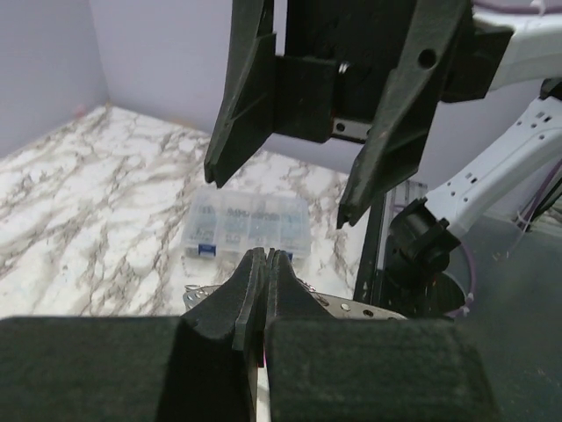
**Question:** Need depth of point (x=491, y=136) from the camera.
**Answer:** 68.7 centimeters

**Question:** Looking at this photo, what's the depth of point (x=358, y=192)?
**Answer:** 14.4 centimeters

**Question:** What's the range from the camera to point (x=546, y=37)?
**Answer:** 29.6 centimeters

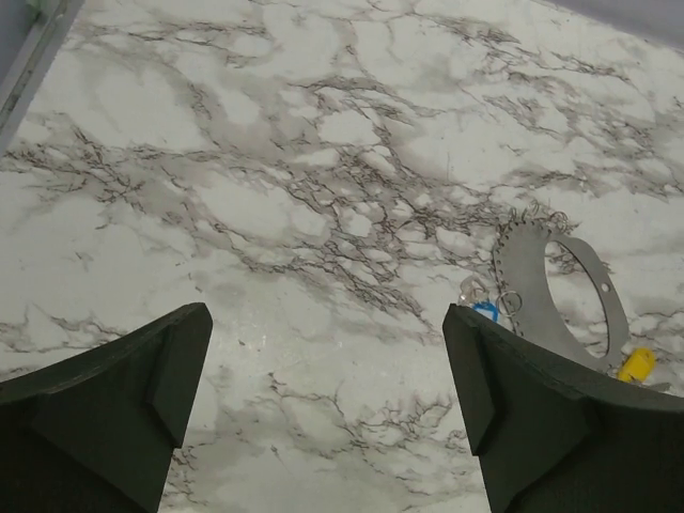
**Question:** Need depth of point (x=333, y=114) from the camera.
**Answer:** 40.1 centimeters

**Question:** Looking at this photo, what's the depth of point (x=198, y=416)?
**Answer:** 30.4 centimeters

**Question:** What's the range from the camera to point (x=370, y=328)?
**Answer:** 34.7 centimeters

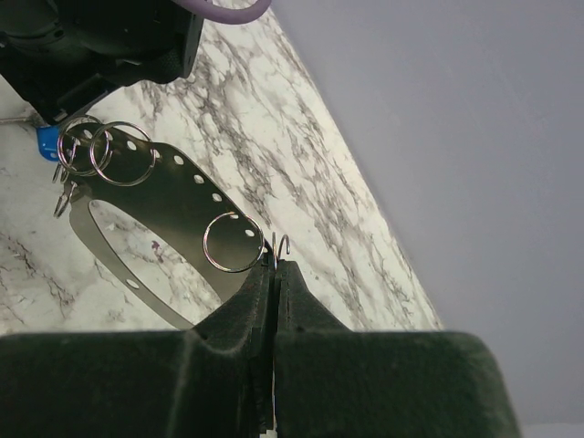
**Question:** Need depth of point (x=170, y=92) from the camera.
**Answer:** 47.1 centimeters

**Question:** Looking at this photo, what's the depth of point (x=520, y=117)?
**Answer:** 58.0 centimeters

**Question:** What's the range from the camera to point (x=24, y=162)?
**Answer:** 31.6 centimeters

